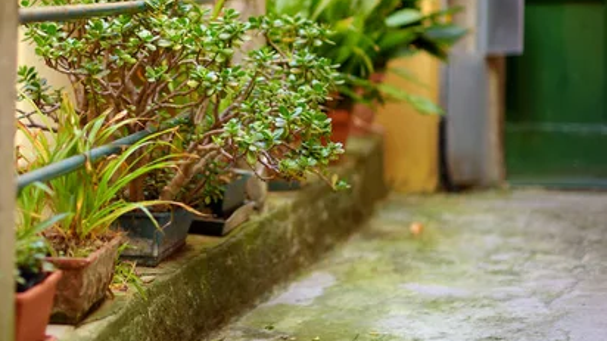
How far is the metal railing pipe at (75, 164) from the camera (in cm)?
268.9
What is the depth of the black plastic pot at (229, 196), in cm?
389.5
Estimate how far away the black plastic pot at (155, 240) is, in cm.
330.1
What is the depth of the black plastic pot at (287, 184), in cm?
472.7
